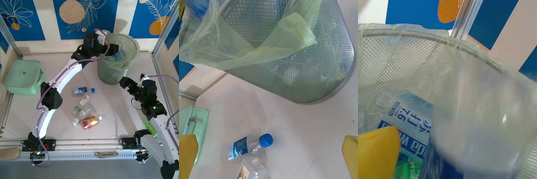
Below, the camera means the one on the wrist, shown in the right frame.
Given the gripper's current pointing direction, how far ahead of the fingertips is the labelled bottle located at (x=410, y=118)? 9.1 centimetres in the pointing direction.
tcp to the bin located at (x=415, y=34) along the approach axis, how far Approximately 15.2 centimetres.
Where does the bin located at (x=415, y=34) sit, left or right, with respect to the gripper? I'm going with left.
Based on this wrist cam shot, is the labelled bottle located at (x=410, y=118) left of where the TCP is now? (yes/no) yes
